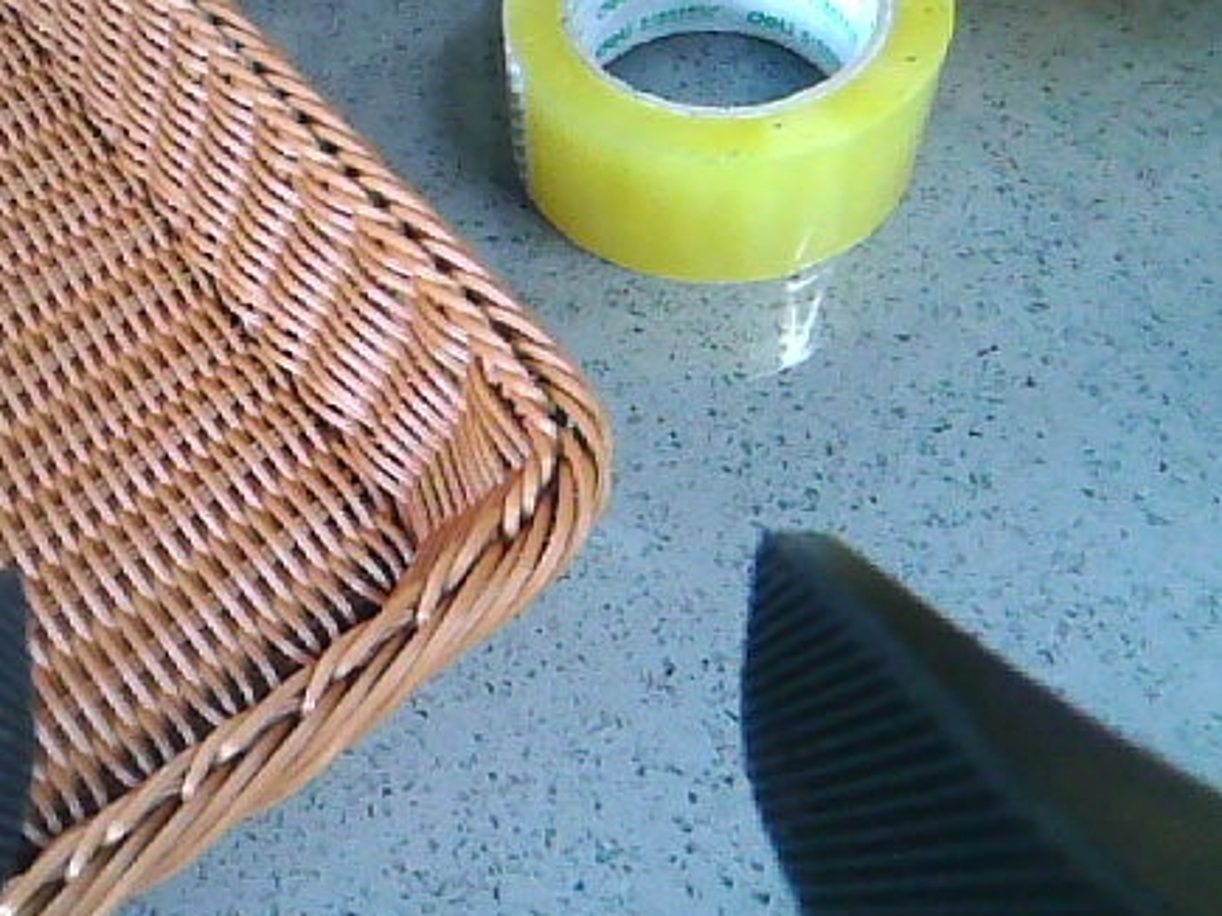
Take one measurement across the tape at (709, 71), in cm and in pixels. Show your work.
Actual span ≈ 10.1 cm
Endpoints: (509, 71), (936, 71)
Apparent span = 936 - 509 = 427 px
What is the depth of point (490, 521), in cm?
25.3
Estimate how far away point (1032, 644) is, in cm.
29.2
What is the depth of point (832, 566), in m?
0.103
